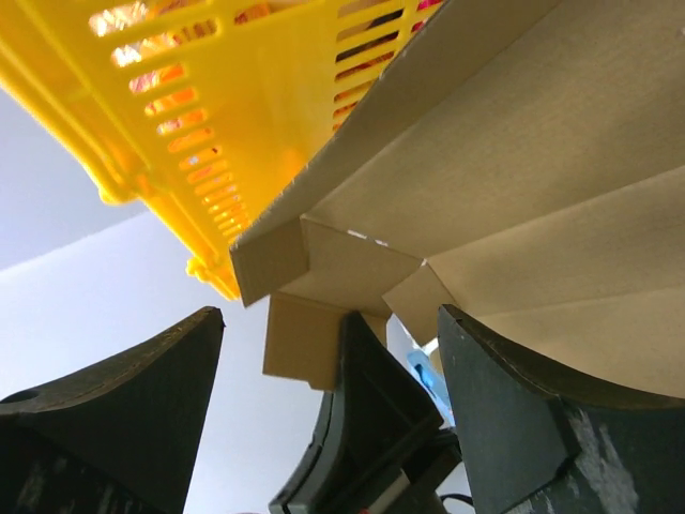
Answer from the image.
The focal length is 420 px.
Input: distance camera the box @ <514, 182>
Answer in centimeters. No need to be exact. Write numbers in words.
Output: Nineteen centimetres
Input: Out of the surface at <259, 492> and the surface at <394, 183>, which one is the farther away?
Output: The surface at <259, 492>
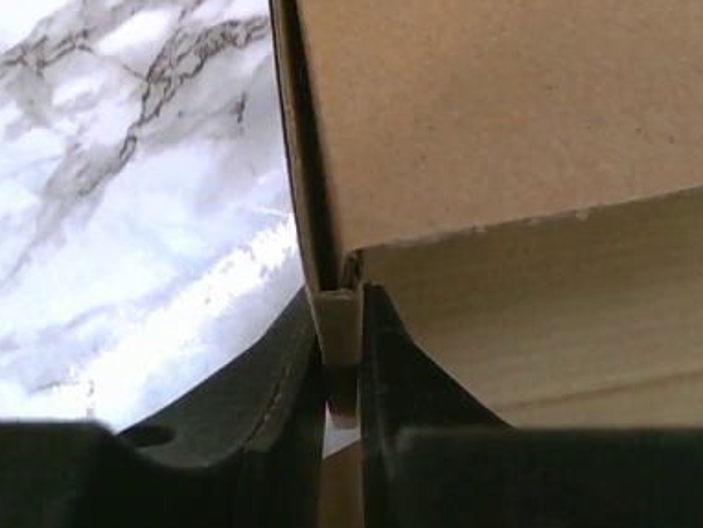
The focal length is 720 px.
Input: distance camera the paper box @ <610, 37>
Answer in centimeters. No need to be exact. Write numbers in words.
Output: Eight centimetres
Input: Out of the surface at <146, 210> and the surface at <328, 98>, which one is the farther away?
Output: The surface at <146, 210>
